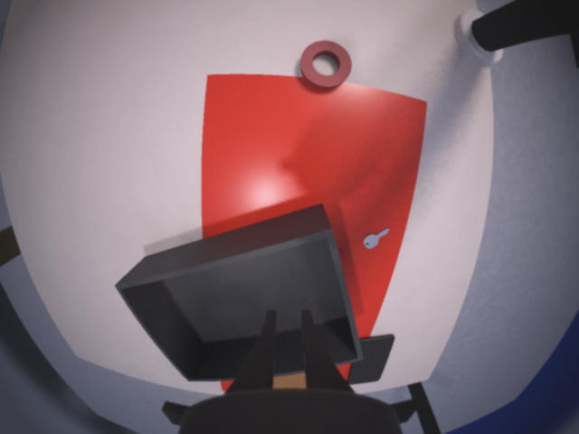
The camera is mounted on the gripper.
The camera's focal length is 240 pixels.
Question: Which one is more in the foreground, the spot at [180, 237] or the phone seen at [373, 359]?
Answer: the spot at [180, 237]

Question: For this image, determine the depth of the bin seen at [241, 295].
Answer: 35.8 centimetres

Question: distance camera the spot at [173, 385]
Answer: 47.8 centimetres

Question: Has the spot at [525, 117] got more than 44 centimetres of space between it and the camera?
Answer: yes

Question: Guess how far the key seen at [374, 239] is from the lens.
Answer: 32.1 centimetres

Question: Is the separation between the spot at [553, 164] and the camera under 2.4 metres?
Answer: yes

